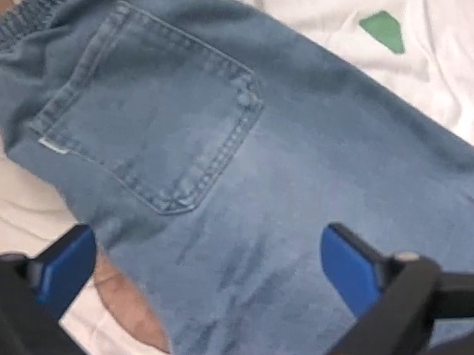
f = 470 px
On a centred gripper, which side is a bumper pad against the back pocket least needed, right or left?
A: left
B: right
B
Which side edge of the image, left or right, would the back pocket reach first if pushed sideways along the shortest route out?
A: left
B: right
A
